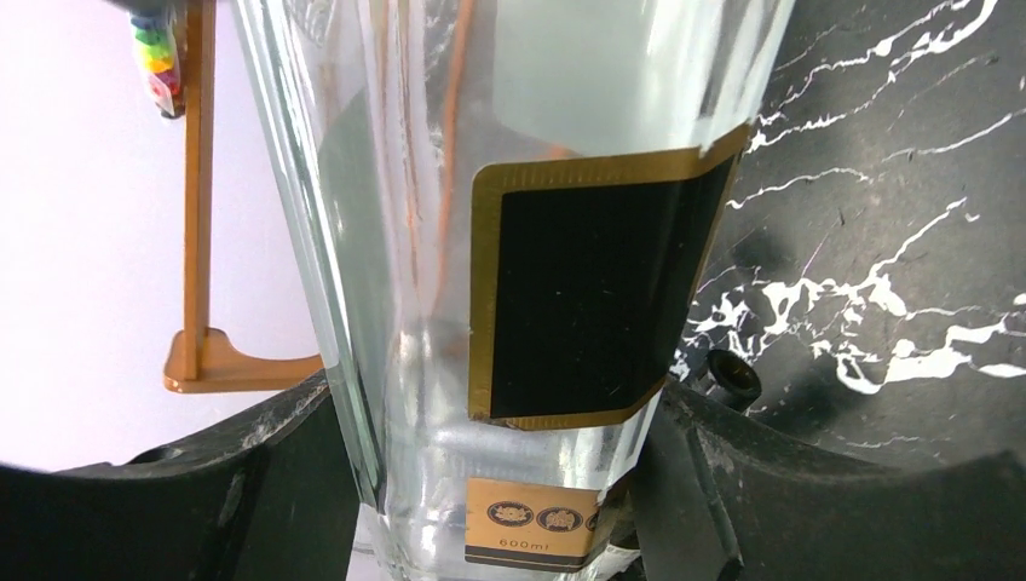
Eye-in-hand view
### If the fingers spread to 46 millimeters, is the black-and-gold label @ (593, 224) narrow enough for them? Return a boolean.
True

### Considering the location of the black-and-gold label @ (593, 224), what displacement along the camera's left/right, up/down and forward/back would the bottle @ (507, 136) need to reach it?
Right 11 millimeters, down 10 millimeters and forward 5 millimeters

